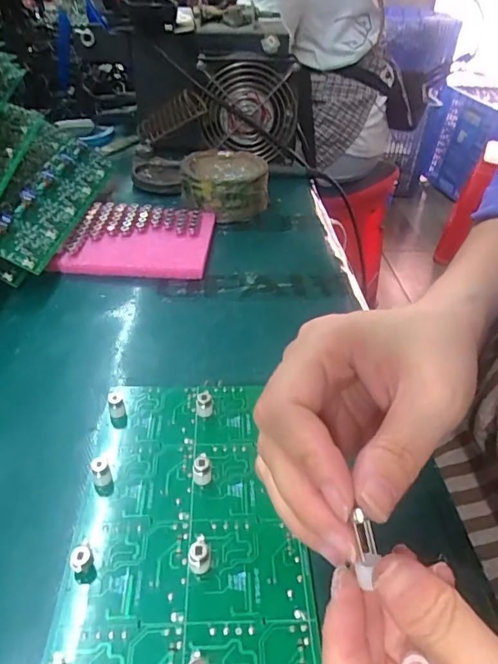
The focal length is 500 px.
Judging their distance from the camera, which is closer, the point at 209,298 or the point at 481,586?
the point at 481,586

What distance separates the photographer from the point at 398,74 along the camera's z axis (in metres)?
1.13

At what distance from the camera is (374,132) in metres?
1.10

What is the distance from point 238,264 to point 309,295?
72mm

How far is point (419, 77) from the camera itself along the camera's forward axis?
1.17m

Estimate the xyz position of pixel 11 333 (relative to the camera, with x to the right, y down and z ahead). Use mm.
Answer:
(-170, 1, 355)

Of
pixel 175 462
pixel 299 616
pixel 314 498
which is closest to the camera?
pixel 314 498

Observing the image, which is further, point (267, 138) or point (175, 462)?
point (267, 138)

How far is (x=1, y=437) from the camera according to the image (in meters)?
0.28

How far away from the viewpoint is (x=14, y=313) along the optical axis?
37.1cm

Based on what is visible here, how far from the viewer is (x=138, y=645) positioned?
19.7 cm

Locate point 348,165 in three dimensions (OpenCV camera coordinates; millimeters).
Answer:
(223, -375, 1113)

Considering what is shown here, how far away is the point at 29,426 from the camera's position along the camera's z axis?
0.958 feet

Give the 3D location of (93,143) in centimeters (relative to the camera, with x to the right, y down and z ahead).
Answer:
(-19.8, -24.0, 63.2)

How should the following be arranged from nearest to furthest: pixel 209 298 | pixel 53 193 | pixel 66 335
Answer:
pixel 66 335 → pixel 209 298 → pixel 53 193

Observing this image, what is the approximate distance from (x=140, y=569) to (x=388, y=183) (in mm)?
1205

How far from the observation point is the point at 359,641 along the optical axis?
6.16 inches

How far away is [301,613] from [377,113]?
3.594ft

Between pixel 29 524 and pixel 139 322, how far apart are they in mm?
163

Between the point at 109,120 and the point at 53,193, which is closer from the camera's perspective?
the point at 53,193

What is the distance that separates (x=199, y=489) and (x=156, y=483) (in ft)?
0.07

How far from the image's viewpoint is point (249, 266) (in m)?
0.44

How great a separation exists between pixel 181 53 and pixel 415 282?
127.8 cm
